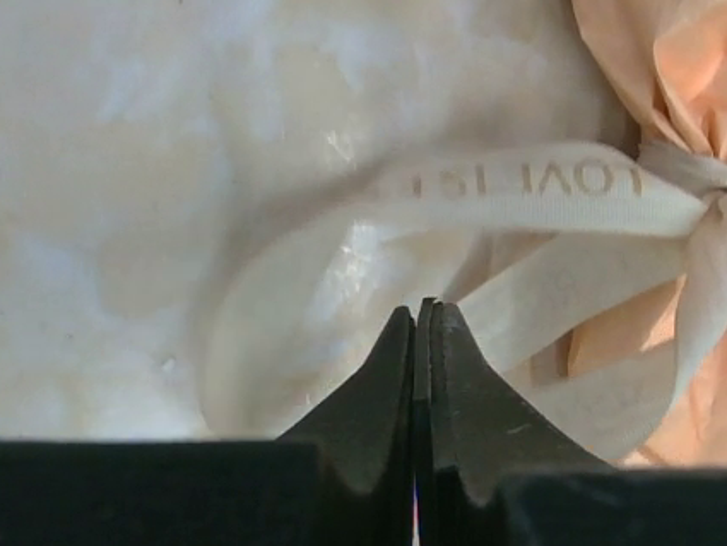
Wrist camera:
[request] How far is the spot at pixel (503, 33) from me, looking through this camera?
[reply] ~20.1 centimeters
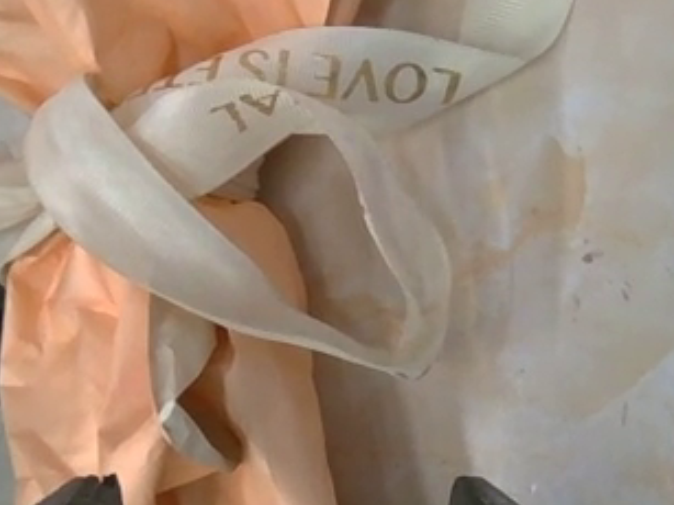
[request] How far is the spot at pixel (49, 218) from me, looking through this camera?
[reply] ~23.8 centimeters
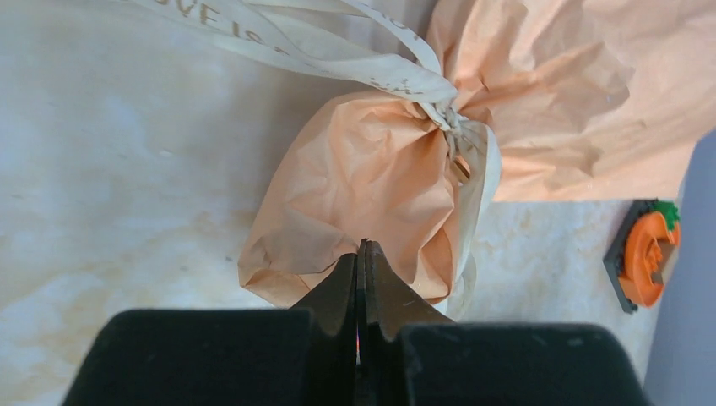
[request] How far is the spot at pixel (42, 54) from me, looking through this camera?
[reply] ~13.4 centimeters
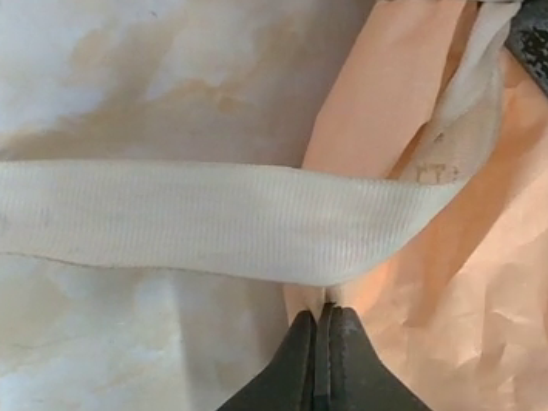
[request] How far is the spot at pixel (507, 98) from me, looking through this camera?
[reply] ~14.9 centimeters
